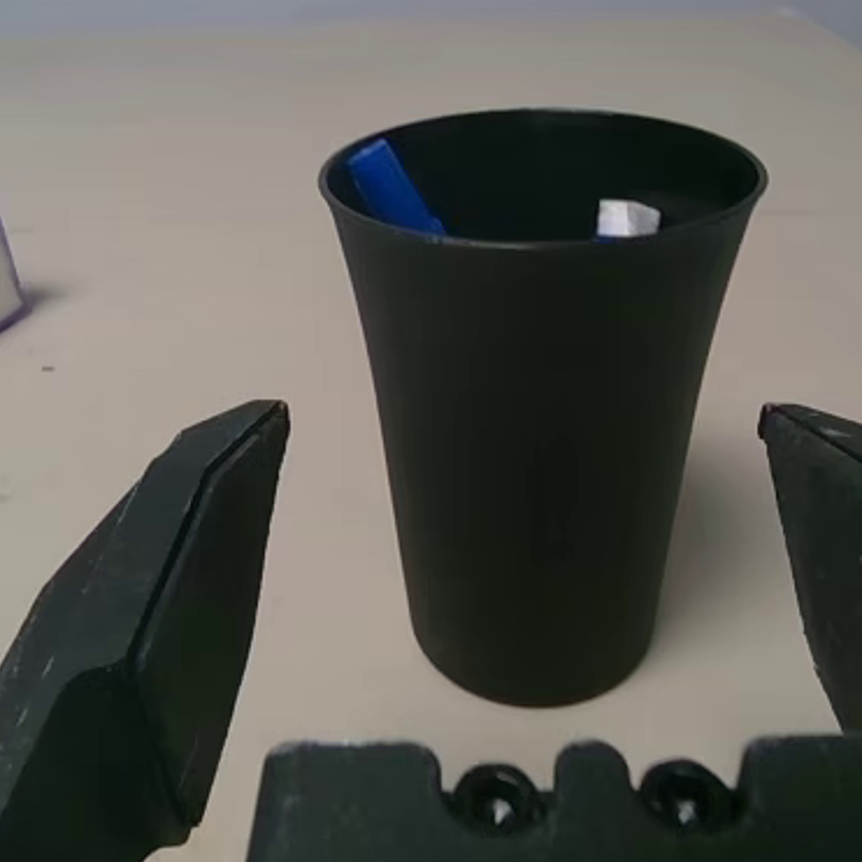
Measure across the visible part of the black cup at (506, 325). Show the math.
Real size ≈ 12.9 cm
Opposite edges: (425, 651), (560, 110)
Size in pixels = √((560 − 425)² + (651 − 110)²) = 558 px
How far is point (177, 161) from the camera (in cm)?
58.4
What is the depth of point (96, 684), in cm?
7.5
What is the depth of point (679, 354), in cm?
16.6
